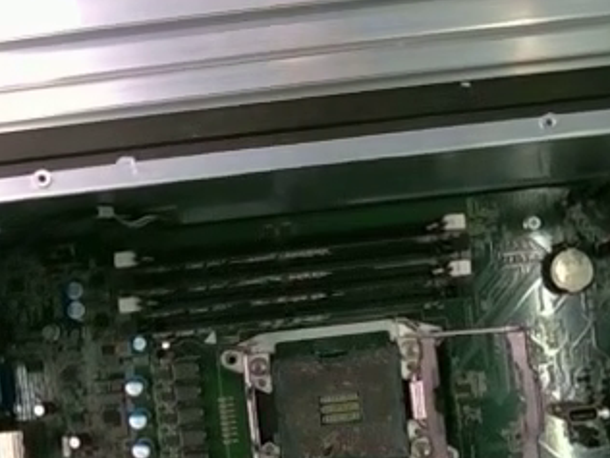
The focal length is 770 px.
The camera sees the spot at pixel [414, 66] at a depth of 0.39 m.
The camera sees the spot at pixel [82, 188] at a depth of 0.21 m.
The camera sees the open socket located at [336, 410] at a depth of 0.35 m.
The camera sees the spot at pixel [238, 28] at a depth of 0.39 m.
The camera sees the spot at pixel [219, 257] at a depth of 0.35 m.
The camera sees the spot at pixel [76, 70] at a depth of 0.39 m.
